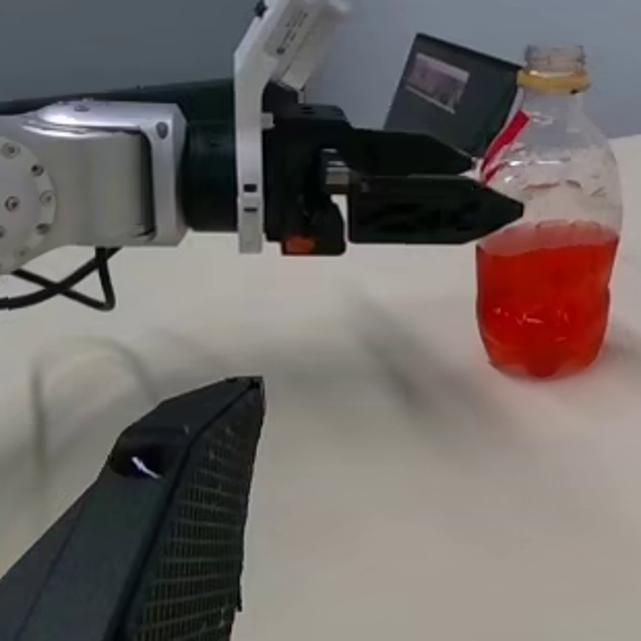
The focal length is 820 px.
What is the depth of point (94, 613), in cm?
6.1
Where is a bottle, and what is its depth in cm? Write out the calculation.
Position in the image: (544, 269)
Edge pixels: (546, 377), (554, 49)
Apparent size = √((554 - 546)² + (377 - 49)²) = 328 px
True size ≈ 15.4 cm
Distance = focal length · true size / apparent size = 820 · 15.4 / 328 = 38.5 cm
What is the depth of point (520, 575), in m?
0.288
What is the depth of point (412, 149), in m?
0.347
